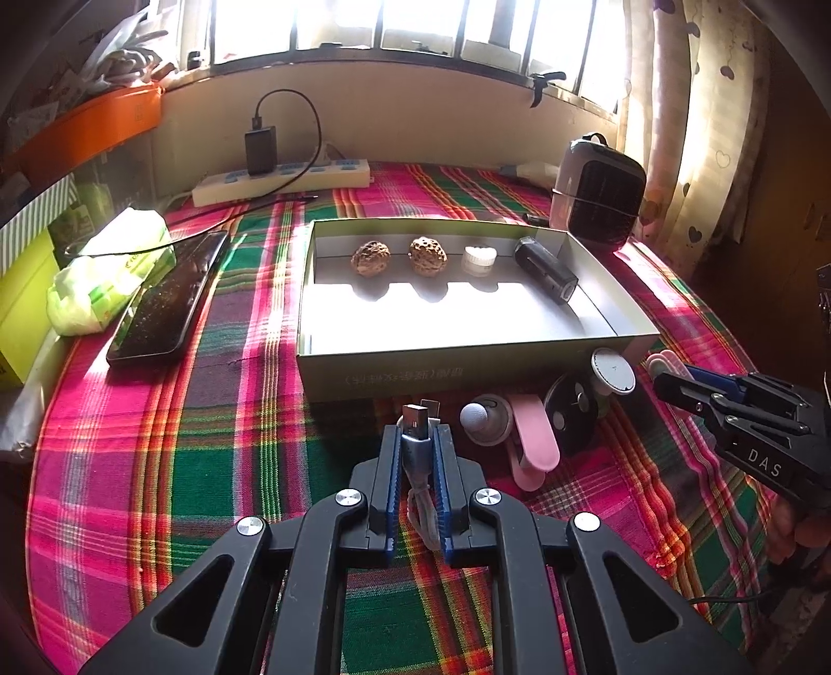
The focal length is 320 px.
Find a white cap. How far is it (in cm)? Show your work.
Location: (480, 258)
Opposite edges: (462, 260), (494, 262)
Span in the image = √((494 − 462)² + (262 − 260)²) = 32 px
True span ≈ 2.6 cm
Depth = focal length × true span ÷ span in the image = 320 × 2.6 ÷ 32 = 26.0 cm
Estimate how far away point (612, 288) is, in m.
0.229
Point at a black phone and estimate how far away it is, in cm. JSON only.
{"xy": [154, 329], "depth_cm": 16.8}
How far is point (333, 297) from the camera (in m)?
0.217
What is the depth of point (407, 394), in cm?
16.9
